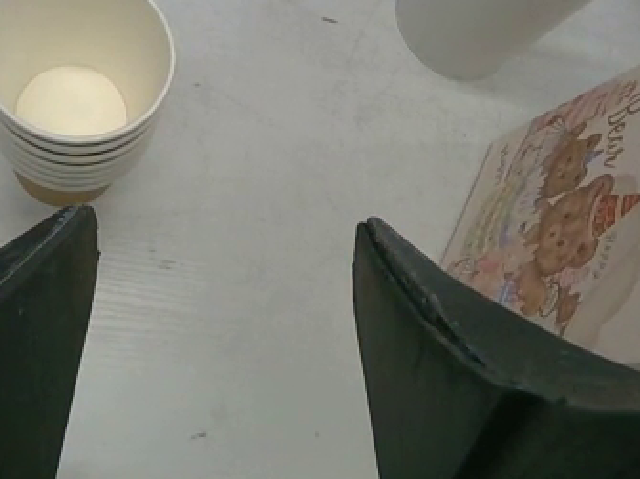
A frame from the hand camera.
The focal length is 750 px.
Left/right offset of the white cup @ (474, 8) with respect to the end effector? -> Roughly 6.3 inches right for the white cup @ (474, 8).
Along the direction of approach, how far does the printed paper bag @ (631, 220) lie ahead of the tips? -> Looks like 4.6 inches.
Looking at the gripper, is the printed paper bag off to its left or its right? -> Should be right.
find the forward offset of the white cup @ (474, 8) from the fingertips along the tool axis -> 12.9 inches in the pointing direction.
